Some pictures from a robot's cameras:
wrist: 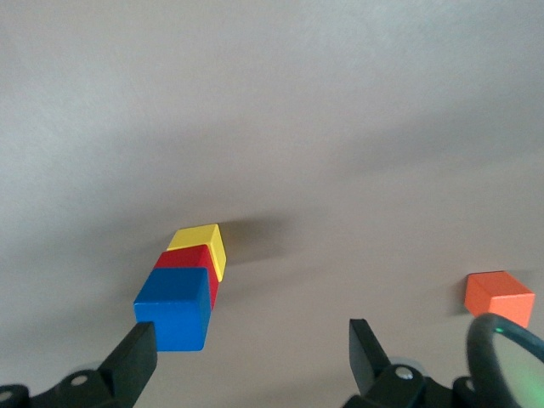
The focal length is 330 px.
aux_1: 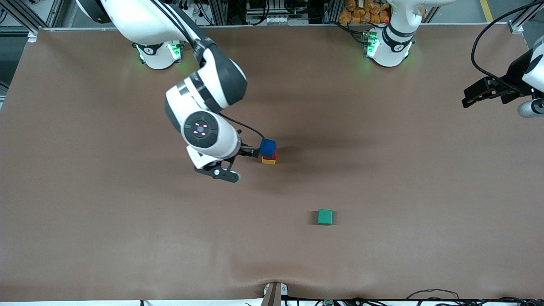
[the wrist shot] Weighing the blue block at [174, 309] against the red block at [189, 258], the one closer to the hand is the blue block.
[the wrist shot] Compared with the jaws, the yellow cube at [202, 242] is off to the left.
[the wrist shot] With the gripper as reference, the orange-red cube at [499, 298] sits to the right.
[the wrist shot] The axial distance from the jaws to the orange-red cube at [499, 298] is 8.0in.
